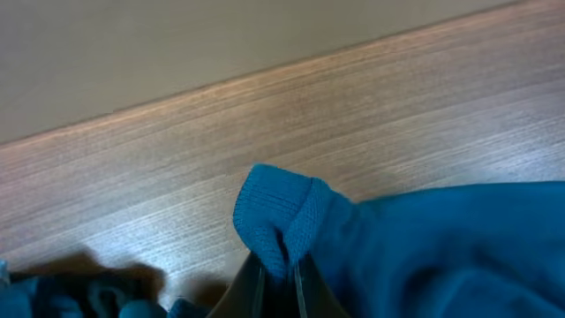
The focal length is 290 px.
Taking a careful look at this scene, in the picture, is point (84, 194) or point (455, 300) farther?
point (84, 194)

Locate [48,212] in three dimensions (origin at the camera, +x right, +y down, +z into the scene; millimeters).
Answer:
(-230, 52, 278)

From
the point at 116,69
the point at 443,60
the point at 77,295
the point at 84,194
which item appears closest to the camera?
the point at 77,295

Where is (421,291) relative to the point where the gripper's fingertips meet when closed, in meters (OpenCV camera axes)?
(0.112, 0.072, 0.134)

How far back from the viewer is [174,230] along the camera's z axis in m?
0.272

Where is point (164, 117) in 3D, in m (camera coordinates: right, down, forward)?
(-0.124, -0.045, 0.300)

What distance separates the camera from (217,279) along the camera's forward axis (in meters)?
0.261

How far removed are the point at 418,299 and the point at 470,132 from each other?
174 millimetres

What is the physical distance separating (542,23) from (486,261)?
0.922 ft

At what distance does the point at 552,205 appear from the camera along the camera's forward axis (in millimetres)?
244

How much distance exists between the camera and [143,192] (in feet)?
0.923

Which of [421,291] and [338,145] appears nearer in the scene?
[421,291]

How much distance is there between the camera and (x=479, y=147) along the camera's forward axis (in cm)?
28.7

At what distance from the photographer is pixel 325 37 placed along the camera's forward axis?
0.289 meters

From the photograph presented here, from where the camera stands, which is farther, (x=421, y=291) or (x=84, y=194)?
(x=84, y=194)

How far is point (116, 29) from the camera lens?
203 millimetres

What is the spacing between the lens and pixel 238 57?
0.279 meters

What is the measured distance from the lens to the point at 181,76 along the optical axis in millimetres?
281

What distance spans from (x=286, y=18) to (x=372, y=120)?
5.13 inches

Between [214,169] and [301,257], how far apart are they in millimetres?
216

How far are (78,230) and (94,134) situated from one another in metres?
0.097

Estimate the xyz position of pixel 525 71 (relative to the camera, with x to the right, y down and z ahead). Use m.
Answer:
(0.262, -0.096, 0.306)

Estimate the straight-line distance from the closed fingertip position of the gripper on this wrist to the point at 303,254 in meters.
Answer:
0.014

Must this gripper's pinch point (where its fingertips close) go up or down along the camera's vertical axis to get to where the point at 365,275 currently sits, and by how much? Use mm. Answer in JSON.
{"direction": "down", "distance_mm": 58}

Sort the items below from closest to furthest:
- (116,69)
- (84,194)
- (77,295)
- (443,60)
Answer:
(77,295)
(116,69)
(84,194)
(443,60)

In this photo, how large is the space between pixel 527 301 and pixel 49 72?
1.369 feet

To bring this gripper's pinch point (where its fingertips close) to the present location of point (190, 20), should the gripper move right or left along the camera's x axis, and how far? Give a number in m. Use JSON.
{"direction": "left", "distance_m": 0.070}
